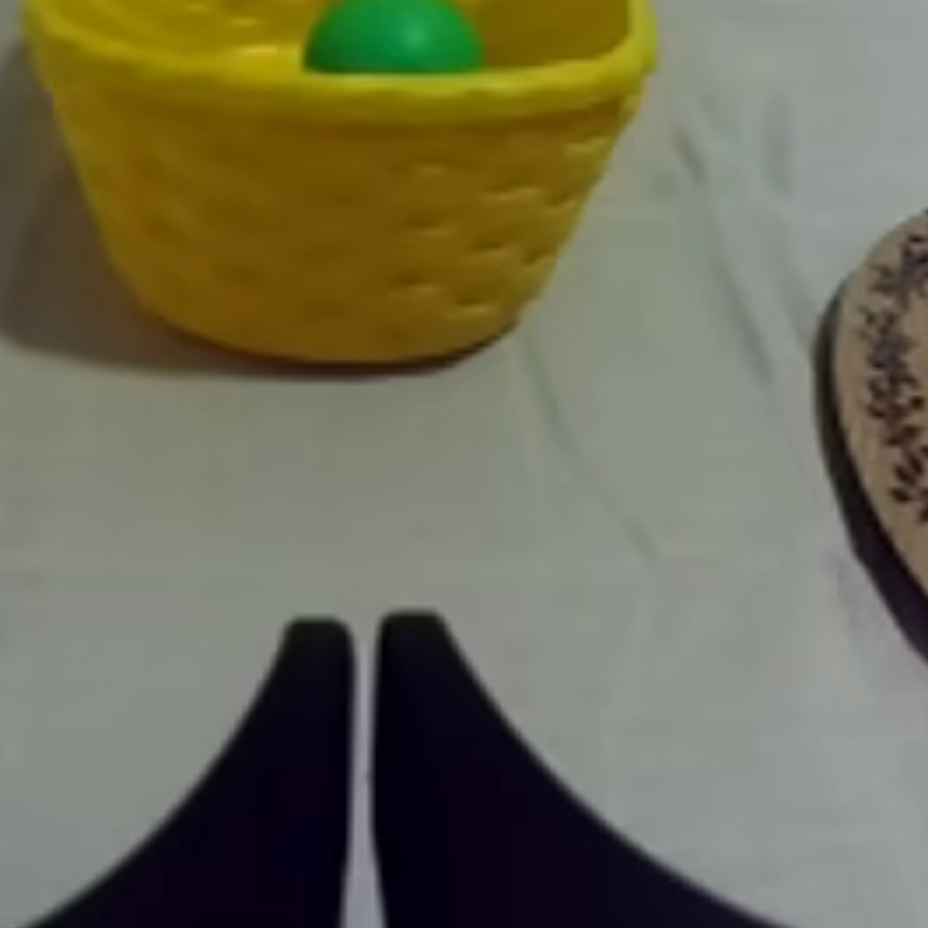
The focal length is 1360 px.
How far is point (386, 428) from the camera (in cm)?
40.8
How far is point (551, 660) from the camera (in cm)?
34.5
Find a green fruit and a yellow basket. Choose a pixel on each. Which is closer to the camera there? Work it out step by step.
Green fruit: pixel (393, 29), depth ≈ 47.6 cm
Yellow basket: pixel (337, 211), depth ≈ 38.0 cm
Comparison: 38.0 < 47.6
Answer: yellow basket
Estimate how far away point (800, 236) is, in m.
0.492
